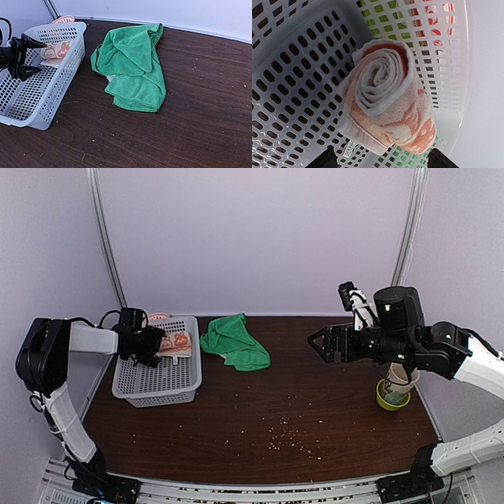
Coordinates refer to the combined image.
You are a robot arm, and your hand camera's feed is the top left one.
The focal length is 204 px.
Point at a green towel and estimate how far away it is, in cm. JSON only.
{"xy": [133, 69], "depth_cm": 51.1}
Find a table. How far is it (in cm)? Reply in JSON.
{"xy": [226, 126], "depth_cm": 38.2}
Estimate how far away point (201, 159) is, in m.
0.358
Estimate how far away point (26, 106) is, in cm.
55.9
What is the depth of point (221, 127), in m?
0.384
